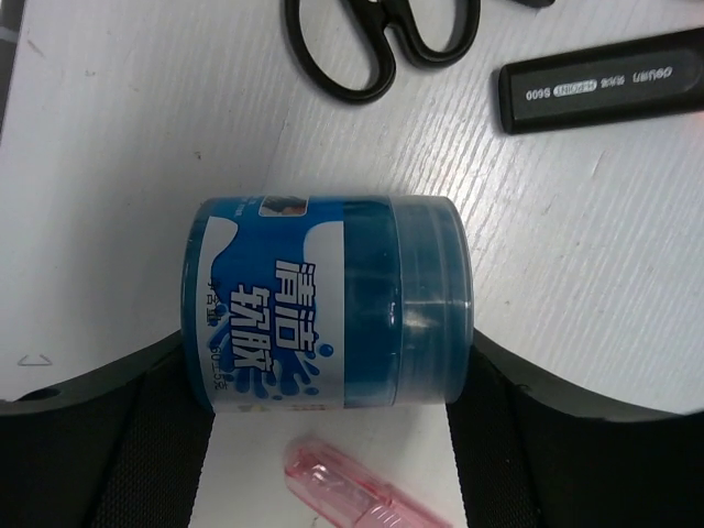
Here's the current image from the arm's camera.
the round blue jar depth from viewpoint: 0.098 m
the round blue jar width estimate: 0.067 m
